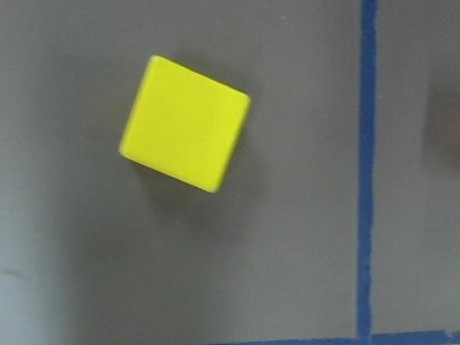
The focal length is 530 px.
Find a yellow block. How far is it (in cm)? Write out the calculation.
Pixel: (185, 122)
Edge pixels: (133, 105), (234, 142)
Span in pixels = sqrt((234 - 133)^2 + (142 - 105)^2) = 108 px
Real span: about 5.1 cm
Depth = focal length * real span / span in pixels = 530 * 5.1 / 108 = 25.0 cm
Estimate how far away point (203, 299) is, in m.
0.320
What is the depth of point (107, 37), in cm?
28.8
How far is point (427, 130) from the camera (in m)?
0.315
